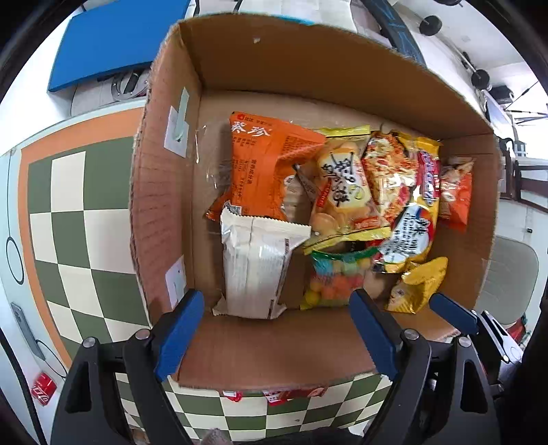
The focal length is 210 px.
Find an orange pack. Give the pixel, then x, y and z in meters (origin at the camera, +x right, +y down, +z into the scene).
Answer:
(264,164), at (-0.008, -0.050, 0.147)

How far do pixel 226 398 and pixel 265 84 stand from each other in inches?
16.52

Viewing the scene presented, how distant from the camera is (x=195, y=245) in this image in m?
0.20

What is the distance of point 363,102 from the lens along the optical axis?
17.1 cm

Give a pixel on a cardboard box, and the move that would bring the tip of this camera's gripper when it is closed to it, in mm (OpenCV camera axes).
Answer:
(164, 205), offset (-72, -53, -7)

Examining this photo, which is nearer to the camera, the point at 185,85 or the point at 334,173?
the point at 185,85

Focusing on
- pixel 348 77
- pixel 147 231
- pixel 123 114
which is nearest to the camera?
pixel 147 231

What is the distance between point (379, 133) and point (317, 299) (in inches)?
7.44

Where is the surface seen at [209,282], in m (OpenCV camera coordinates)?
(-0.068, 0.050, 0.208)

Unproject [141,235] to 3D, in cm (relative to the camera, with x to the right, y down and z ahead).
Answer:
(-7.1, 0.1, 9.6)

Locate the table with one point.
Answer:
(75,212)

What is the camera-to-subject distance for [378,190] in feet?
0.60

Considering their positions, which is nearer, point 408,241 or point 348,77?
point 348,77

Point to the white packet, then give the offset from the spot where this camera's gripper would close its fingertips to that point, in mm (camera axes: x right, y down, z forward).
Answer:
(255, 267), offset (-15, -8, 35)

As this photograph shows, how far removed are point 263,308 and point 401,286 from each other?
0.17 meters

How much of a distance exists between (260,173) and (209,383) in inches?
6.31

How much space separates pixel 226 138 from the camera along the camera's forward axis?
179 millimetres

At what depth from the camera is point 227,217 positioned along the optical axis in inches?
6.34

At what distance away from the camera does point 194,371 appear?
0.417 feet

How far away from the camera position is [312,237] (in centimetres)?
18.2

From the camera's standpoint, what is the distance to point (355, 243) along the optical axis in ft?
0.66
